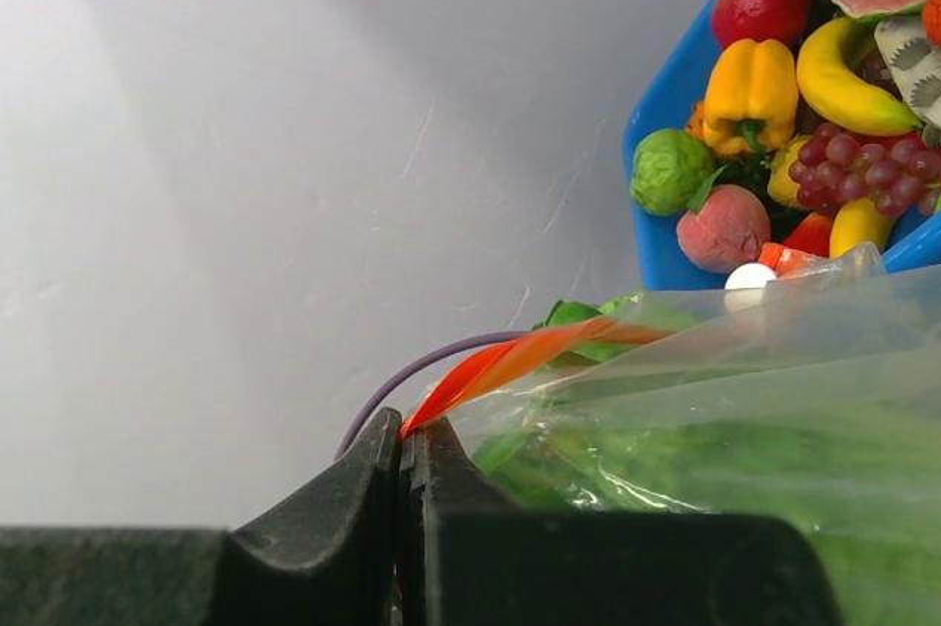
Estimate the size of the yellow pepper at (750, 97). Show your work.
True size ≈ 8.7 cm
Edge pixels: (750, 40), (750, 152)
Size in the image = 152 − 40 = 112 px
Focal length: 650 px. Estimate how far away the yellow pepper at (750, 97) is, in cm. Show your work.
Depth = focal length × true size ÷ size in the image = 650 × 8.7 ÷ 112 = 50.5 cm
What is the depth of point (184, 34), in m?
0.704
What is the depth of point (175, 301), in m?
0.731
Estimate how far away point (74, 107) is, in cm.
69.3
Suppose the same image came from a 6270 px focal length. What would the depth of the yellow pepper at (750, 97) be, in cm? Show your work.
Depth = focal length × true size ÷ size in the image = 6270 × 8.7 ÷ 112 = 487.0 cm
